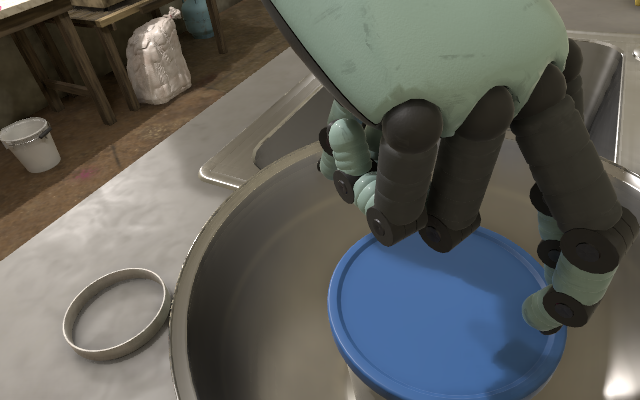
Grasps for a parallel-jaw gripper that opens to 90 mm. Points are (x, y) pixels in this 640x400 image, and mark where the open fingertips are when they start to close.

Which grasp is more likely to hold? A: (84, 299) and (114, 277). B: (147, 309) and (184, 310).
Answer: B

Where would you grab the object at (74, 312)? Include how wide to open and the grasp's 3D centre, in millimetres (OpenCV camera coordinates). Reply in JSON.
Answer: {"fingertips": [[64, 349], [169, 281]], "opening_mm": 90, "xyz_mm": [-163, 93, 358]}

